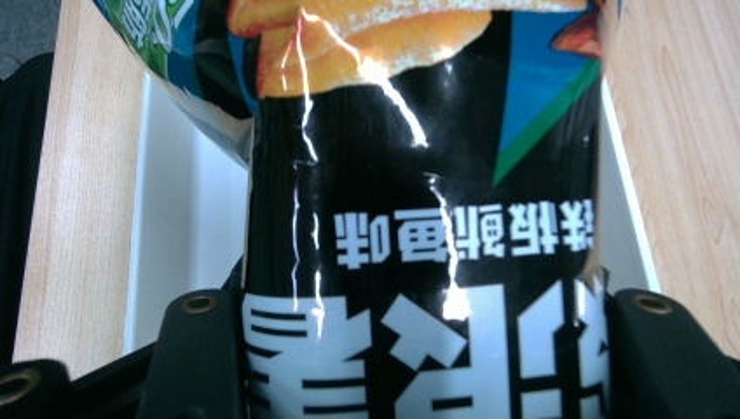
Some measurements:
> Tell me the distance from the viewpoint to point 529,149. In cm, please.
6.2 centimeters
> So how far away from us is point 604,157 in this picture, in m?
0.161 meters
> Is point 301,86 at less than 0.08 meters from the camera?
Yes
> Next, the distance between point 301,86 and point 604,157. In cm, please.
15.1 centimeters
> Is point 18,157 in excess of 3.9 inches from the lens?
Yes
